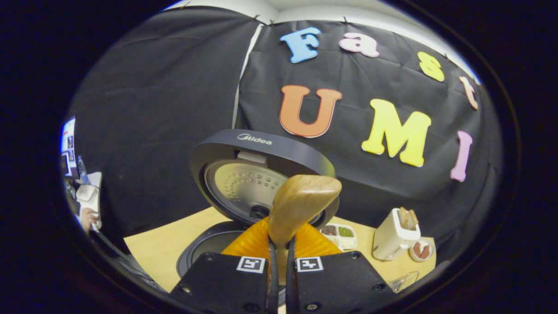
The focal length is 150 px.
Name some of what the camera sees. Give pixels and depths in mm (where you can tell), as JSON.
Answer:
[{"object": "lid", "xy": [258, 175], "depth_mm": 182}, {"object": "small plate", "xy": [421, 249]}, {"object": "white toaster", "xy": [393, 234]}, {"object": "wooden spoon", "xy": [301, 204], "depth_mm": 77}]

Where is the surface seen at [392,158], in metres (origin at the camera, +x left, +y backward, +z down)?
(-0.561, -0.567, 0.006)

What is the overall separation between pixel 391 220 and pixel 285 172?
0.566 meters

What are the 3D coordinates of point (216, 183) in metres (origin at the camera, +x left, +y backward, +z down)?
(0.099, -0.213, 0.047)

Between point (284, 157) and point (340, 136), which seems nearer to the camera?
point (284, 157)

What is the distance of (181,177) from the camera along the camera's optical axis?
81.0 centimetres

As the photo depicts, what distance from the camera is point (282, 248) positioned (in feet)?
0.305

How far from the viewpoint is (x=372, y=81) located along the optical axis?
22.08 inches

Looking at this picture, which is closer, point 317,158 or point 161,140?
point 317,158

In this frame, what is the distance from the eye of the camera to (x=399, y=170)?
547 millimetres

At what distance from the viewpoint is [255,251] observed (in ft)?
0.259

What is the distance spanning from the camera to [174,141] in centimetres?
74.6

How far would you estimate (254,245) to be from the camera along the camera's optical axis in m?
0.087

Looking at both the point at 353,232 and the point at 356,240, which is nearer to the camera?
the point at 356,240

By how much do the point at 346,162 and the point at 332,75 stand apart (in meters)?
0.533

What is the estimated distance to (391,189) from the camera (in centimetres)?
56.3

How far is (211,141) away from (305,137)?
0.639m

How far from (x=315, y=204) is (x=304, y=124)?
0.698 m
